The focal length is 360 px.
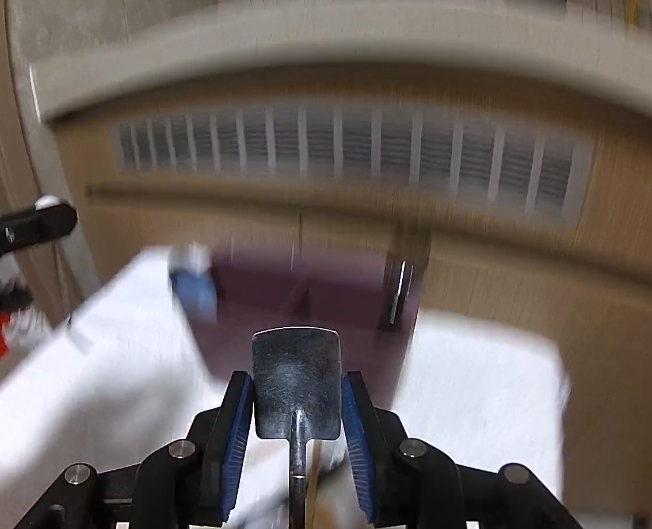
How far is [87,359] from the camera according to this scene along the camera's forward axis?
344 millimetres

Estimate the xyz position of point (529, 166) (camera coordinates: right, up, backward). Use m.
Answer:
(0.183, 0.089, -0.272)

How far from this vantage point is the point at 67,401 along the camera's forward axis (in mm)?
291

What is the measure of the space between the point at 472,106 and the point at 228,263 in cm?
26.3

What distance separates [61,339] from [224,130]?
0.35 metres

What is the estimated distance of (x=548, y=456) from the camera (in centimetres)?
23.5

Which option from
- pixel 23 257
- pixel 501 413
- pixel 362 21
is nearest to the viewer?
pixel 362 21

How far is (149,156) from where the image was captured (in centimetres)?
43.3

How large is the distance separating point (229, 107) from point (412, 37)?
0.21 m

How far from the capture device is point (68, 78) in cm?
37.6

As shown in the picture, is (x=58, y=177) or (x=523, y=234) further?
(x=58, y=177)

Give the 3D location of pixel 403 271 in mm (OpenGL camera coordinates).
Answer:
(62, -5, -280)

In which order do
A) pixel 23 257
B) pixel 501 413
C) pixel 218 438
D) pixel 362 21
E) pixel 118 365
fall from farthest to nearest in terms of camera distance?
pixel 23 257
pixel 118 365
pixel 501 413
pixel 362 21
pixel 218 438

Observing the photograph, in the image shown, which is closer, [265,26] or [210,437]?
[210,437]

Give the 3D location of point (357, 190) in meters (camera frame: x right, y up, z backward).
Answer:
(0.032, 0.075, -0.353)

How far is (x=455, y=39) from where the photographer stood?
22.4cm

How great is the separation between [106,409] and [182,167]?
0.31m

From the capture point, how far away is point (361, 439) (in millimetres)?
86

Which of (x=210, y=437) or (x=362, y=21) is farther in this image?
(x=362, y=21)

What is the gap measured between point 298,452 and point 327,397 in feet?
0.07

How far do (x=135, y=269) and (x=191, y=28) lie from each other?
1.209 ft

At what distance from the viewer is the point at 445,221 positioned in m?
0.34

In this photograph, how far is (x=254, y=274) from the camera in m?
0.32
